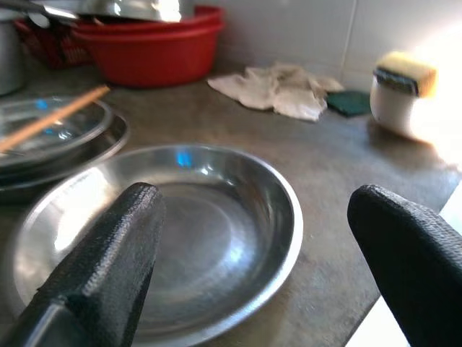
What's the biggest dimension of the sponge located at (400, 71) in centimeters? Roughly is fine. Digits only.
7
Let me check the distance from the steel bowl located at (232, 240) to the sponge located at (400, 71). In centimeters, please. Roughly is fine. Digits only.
26
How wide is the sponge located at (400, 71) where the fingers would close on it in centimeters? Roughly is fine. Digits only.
4
